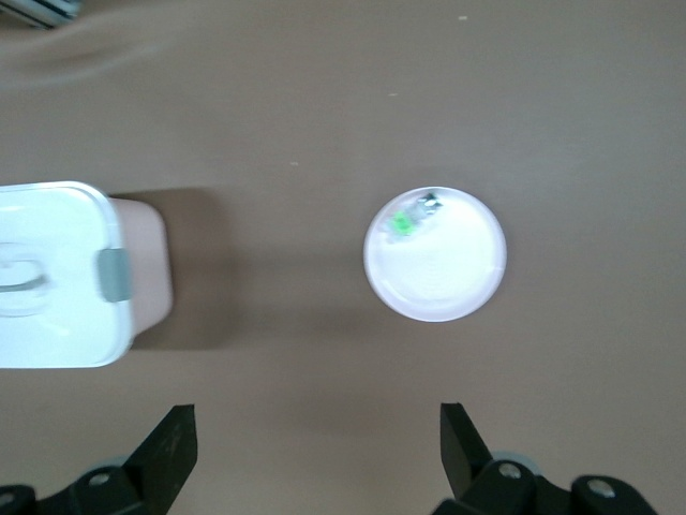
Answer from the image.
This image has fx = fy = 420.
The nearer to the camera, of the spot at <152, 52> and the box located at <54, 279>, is the box located at <54, 279>.
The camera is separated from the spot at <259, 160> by 0.61 metres.
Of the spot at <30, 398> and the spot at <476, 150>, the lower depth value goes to the spot at <476, 150>.
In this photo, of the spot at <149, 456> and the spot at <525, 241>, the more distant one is the spot at <525, 241>.
